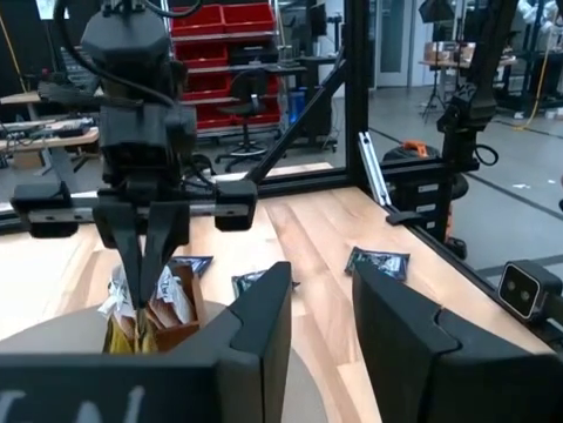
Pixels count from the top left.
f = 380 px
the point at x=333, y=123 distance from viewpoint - 3.69 metres
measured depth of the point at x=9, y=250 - 0.59 metres
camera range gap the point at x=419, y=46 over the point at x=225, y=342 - 4.95 metres
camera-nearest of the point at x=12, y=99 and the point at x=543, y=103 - the point at x=12, y=99
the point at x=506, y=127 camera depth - 4.78 metres
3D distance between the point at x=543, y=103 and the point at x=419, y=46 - 1.80 metres
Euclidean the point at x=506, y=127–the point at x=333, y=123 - 2.62 metres
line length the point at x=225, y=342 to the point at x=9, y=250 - 0.68 metres
